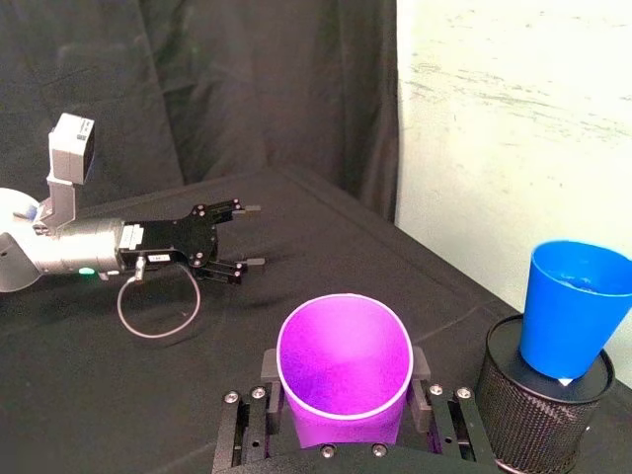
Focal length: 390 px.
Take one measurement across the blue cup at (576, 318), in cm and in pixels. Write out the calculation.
Actual size ≈ 9.7 cm
Edges: (569, 382), (585, 243)
Apparent size = √((585 - 569)² + (382 - 243)²) = 140 px
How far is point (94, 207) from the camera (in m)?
0.76
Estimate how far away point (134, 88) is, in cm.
70.8
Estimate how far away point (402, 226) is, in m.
1.10
